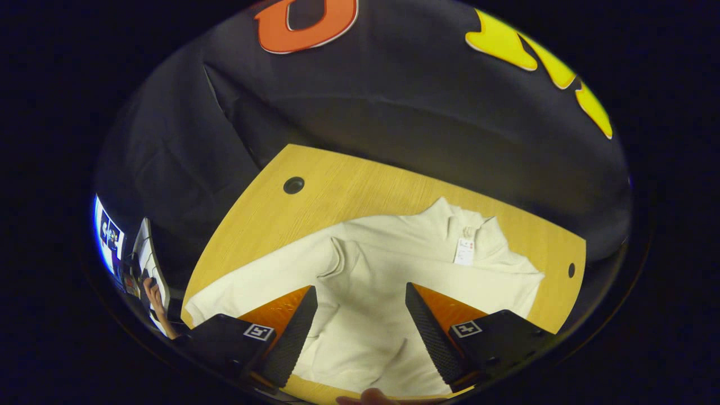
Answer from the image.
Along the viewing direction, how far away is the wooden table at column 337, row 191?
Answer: Estimated at 419mm.
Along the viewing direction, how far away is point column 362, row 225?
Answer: Estimated at 369mm.
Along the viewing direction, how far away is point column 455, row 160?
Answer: Estimated at 344mm.
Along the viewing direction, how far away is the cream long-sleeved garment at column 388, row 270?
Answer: Estimated at 303mm.
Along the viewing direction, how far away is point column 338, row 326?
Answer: Estimated at 237mm.
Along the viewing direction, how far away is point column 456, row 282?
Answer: Estimated at 252mm.
